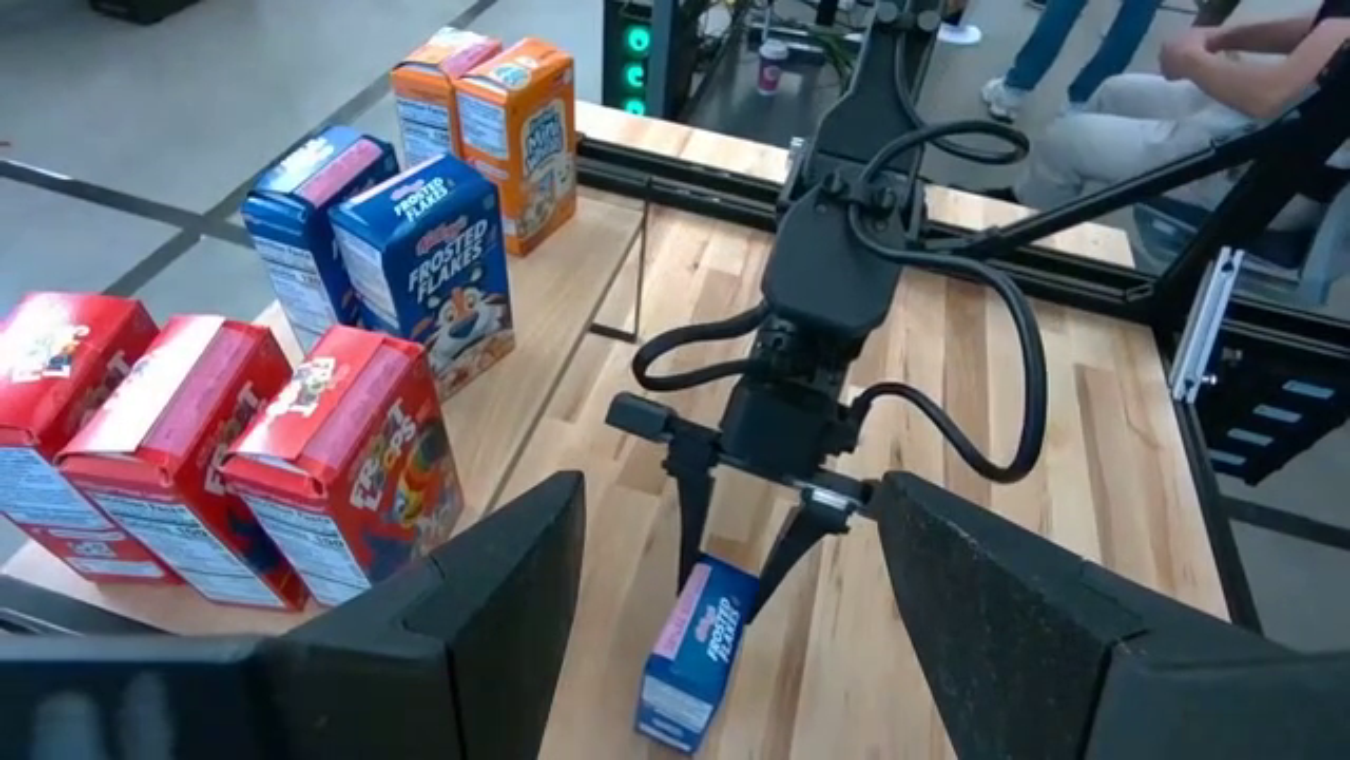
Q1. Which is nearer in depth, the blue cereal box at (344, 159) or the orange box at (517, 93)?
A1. the blue cereal box

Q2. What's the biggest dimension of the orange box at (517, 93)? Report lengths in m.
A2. 0.134 metres

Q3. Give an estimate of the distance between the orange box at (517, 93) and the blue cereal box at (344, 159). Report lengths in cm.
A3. 11.8 centimetres

